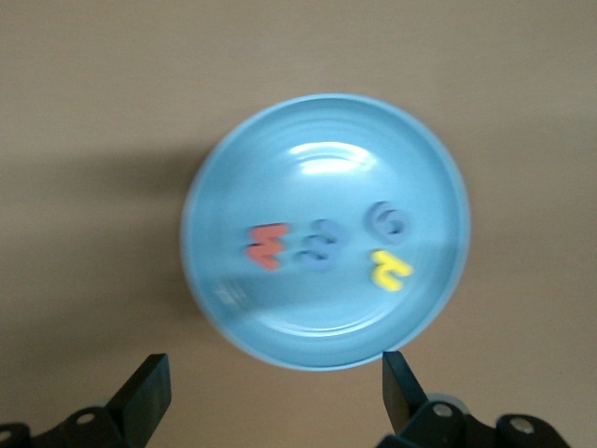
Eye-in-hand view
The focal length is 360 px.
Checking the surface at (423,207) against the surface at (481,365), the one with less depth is the surface at (423,207).
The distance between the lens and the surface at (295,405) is 30 cm.
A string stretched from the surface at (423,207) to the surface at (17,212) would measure 28 cm.
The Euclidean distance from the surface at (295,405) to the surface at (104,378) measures 15 cm.
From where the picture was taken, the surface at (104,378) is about 28 cm away.
